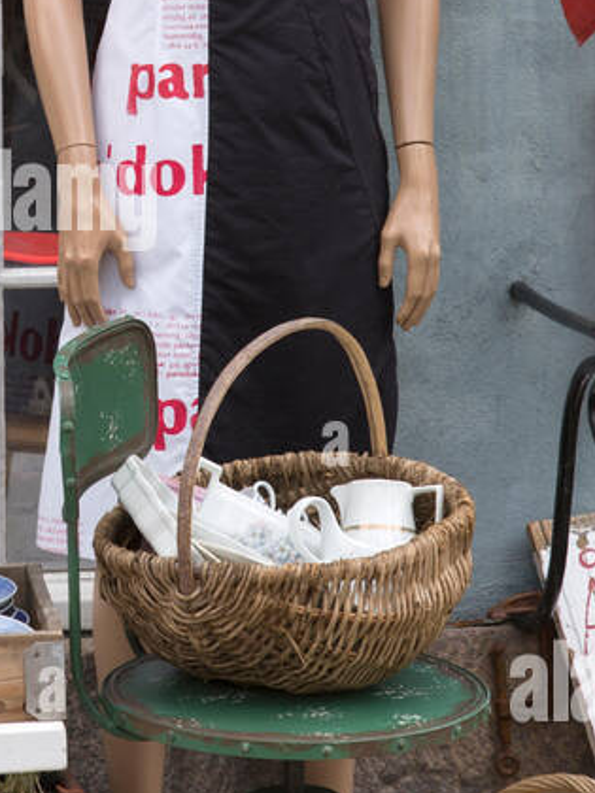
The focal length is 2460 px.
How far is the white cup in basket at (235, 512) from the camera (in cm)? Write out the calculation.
Opposite edges: (211, 462), (211, 554)
Physical size ≈ 13.2 cm
Size in the image = 554 - 462 = 92 px
Depth = focal length · physical size / size in the image = 2460 · 13.2 / 92 = 353.0 cm
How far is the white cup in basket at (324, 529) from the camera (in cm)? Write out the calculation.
Opposite edges: (300, 498), (344, 560)
Physical size ≈ 11.2 cm
Size in the image = √((344 - 300)² + (560 - 498)²) = 76 px
Depth = focal length · physical size / size in the image = 2460 · 11.2 / 76 = 362.5 cm
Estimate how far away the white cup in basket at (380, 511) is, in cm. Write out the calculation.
Opposite edges: (330, 499), (444, 499)
Physical size ≈ 17.2 cm
Size in the image = 444 - 330 = 114 px
Depth = focal length · physical size / size in the image = 2460 · 17.2 / 114 = 371.2 cm
